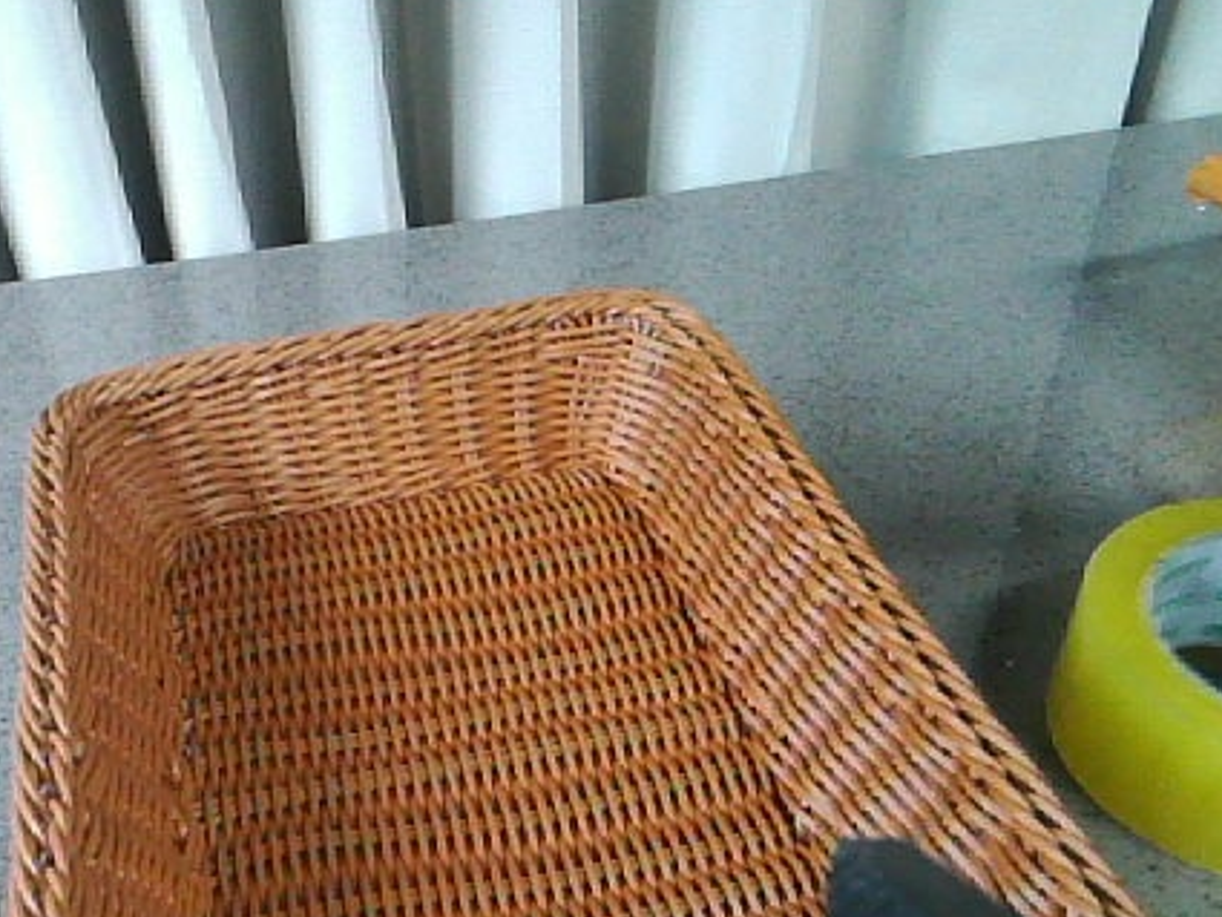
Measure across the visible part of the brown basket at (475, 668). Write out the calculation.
Real span ≈ 24.2 cm
Edges: (12, 888), (960, 675)
Span in pixels = √((960 - 12)² + (888 - 675)²) = 972 px
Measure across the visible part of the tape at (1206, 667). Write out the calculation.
Real span ≈ 11.0 cm
Edges: (1206, 501), (1206, 866)
Span in pixels = 866 - 501 = 365 px
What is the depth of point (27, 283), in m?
0.703
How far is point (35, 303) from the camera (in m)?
0.688
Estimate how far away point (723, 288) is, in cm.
66.3
